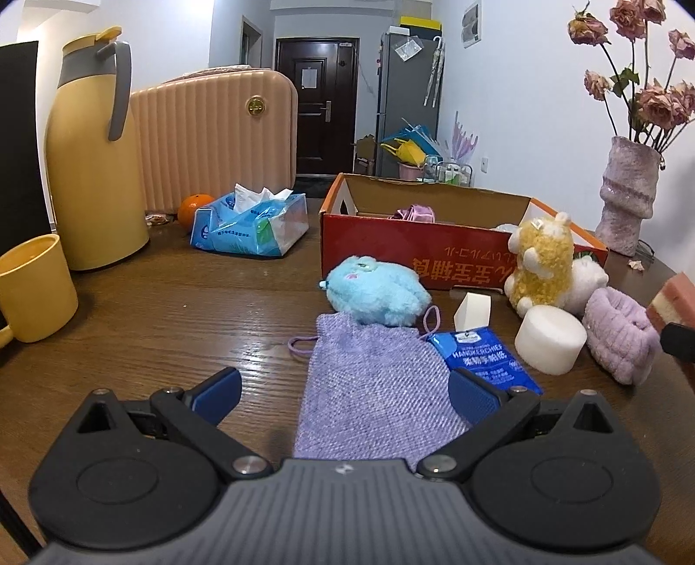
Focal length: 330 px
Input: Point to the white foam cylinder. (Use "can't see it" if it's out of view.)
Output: x=549, y=339
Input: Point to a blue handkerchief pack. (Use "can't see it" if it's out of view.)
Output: x=484, y=358
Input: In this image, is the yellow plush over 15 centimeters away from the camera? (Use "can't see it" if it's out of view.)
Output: yes
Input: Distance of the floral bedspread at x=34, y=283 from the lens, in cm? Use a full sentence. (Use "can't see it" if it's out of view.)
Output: can't see it
